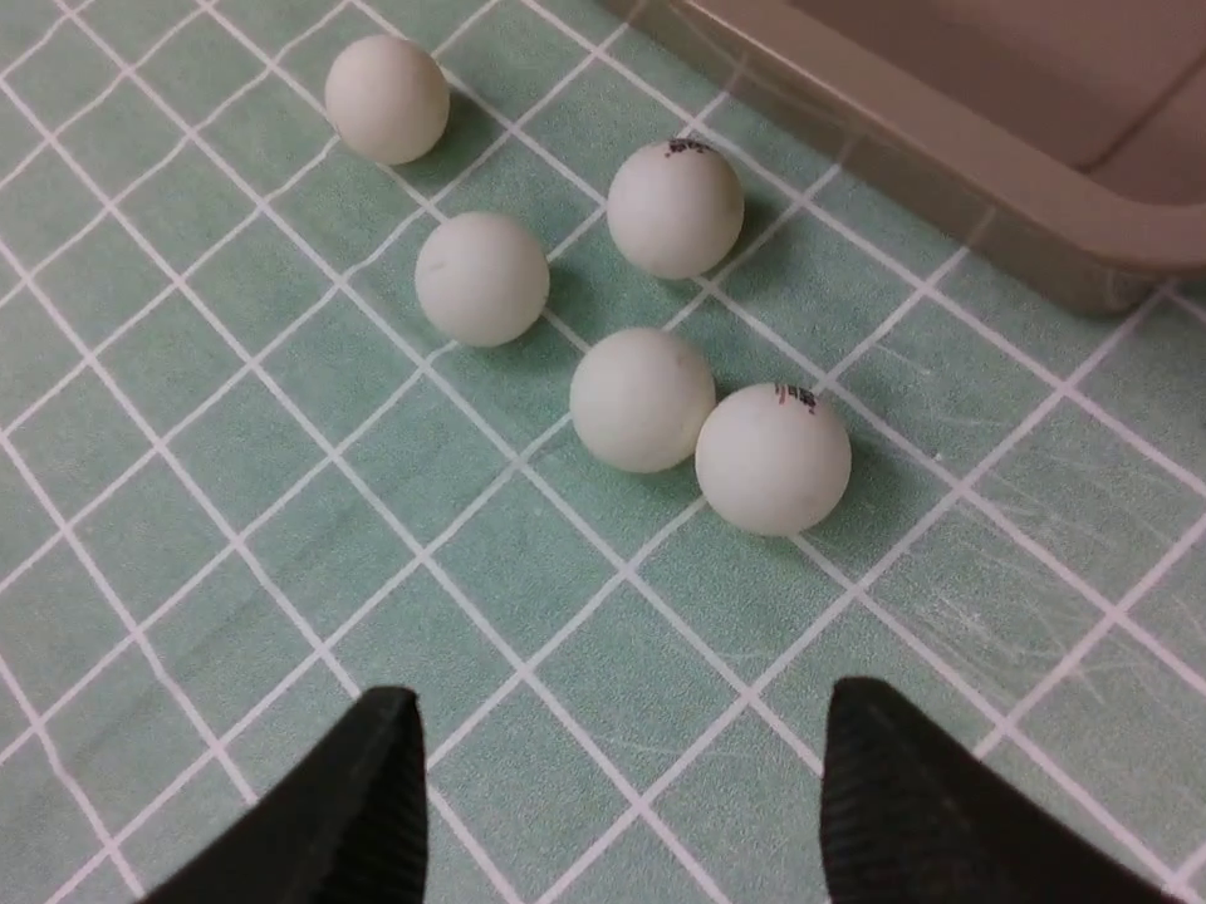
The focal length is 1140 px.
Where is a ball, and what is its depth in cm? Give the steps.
Position in the image: (643, 381)
Edges: (608, 464), (670, 335)
Span in pixels = sqrt((670 - 608)^2 + (464 - 335)^2) = 143 px
Real span: about 3.9 cm
Distance from the camera = focal length * real span / span in pixels = 1140 * 3.9 / 143 = 31.1 cm
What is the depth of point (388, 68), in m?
0.360
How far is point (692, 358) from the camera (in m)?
0.307
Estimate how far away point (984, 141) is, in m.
0.239
